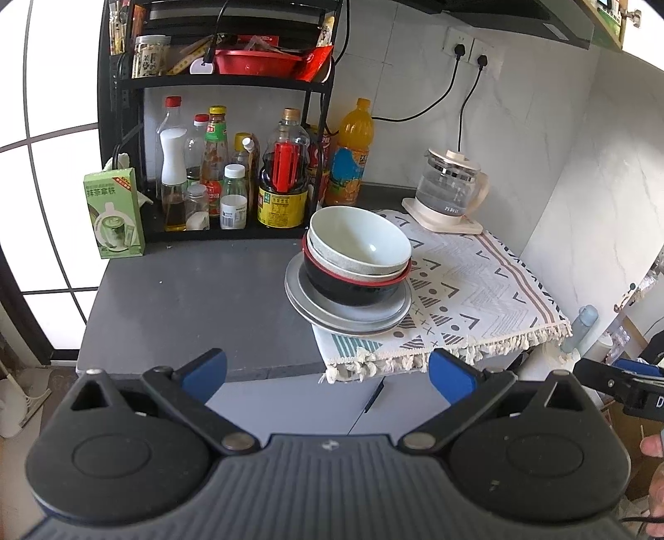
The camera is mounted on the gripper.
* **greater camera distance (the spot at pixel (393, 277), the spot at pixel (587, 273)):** the spot at pixel (587, 273)
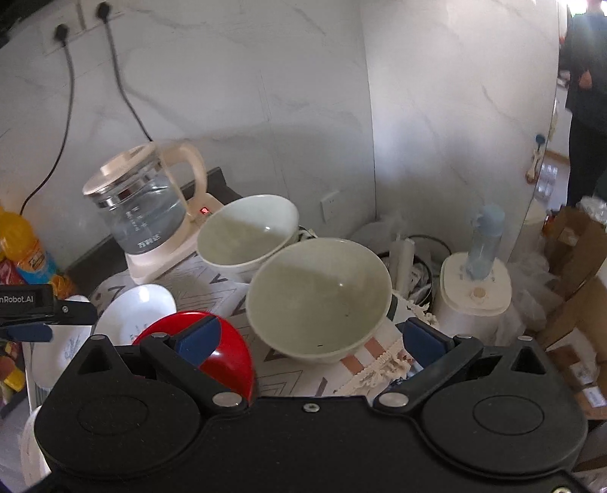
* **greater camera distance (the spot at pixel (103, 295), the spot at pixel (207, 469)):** the spot at pixel (103, 295)
